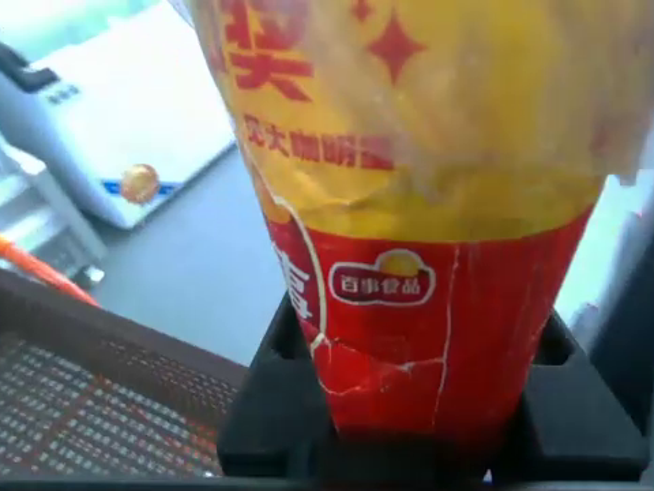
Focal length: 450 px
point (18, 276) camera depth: 48.0 centimeters
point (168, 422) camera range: 42.5 centimeters
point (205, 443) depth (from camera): 40.6 centimeters
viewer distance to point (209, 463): 39.3 centimeters
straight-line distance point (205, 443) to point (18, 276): 26.2 centimeters
